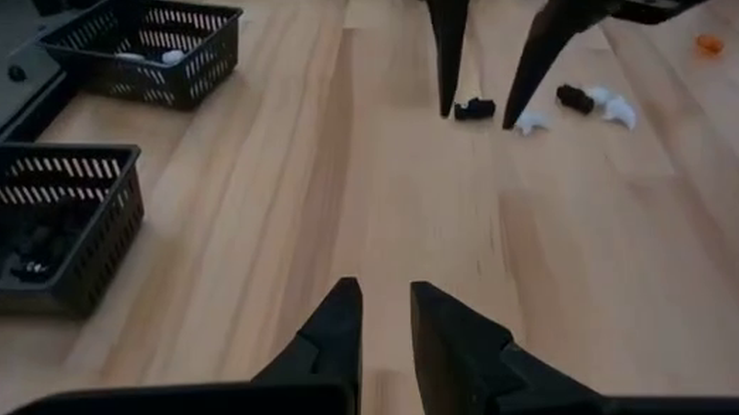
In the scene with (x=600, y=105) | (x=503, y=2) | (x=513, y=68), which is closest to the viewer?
(x=600, y=105)

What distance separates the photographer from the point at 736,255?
11.19 inches

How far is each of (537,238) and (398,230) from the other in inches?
3.58

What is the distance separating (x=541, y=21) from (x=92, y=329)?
304 millimetres

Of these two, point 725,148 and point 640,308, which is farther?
point 725,148

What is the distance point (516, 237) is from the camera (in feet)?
0.988

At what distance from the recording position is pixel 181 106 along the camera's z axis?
1.346 feet

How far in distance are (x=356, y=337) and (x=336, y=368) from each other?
1.2 cm

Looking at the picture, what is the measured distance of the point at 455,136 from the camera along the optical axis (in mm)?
376

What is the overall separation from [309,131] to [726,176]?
0.319 m

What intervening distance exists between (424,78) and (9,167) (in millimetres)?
339

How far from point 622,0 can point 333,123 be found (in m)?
0.233

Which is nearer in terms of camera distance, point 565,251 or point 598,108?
point 565,251

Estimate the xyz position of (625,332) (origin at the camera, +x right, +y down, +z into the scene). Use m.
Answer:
(0.142, 0.069, 0.251)

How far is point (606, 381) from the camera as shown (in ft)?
0.763

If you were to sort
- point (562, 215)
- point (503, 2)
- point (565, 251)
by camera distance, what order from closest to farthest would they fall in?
point (565, 251) → point (562, 215) → point (503, 2)

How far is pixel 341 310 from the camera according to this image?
0.086 meters

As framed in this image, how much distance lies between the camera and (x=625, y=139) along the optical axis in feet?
1.203

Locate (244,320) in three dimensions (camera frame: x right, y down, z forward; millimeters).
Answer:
(-73, 66, 264)

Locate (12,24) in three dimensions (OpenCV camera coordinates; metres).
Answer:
(-1.987, -1.014, 2.551)

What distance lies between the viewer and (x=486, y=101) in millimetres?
393

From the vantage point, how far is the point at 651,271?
27.8 cm

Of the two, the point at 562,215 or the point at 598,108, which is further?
the point at 598,108
